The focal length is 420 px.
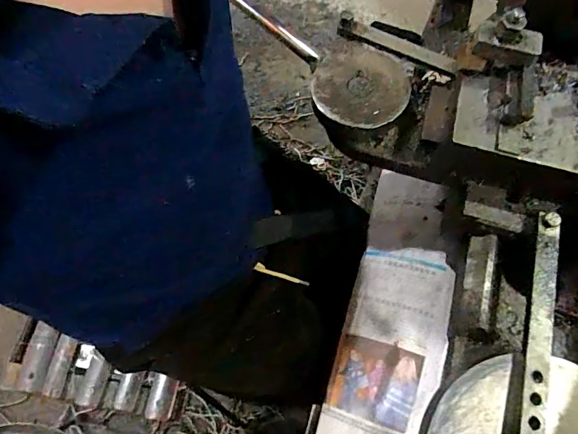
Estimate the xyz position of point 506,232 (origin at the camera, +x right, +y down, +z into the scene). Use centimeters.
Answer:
(21.3, 1.5, 41.3)

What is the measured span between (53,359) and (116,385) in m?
0.099

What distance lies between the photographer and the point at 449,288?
0.487 m

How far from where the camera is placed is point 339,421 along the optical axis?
453 mm

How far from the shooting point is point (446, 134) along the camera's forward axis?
412 millimetres

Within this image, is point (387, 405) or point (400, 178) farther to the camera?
point (400, 178)

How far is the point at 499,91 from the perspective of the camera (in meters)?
0.392

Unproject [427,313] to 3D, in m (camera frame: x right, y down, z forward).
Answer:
(0.159, 0.110, 0.480)

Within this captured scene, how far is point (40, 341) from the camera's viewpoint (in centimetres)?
60.6

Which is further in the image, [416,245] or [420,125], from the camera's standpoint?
[416,245]

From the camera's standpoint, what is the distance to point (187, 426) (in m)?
1.097

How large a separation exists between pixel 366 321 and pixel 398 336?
4.0 cm

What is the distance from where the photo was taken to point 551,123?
0.384 m

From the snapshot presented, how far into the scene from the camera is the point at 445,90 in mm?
455

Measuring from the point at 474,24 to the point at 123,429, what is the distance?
1215 millimetres

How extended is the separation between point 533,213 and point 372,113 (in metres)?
0.181

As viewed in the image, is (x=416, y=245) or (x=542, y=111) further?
(x=416, y=245)

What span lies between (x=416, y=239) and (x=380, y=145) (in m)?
0.155

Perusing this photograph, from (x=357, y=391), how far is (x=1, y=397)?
109.9cm

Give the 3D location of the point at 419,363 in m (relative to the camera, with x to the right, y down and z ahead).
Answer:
(0.143, 0.159, 0.458)

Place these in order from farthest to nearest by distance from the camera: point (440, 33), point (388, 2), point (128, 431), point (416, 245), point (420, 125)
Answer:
1. point (388, 2)
2. point (128, 431)
3. point (440, 33)
4. point (416, 245)
5. point (420, 125)

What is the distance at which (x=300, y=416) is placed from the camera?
44.77 inches

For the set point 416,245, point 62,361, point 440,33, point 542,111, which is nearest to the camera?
point 542,111
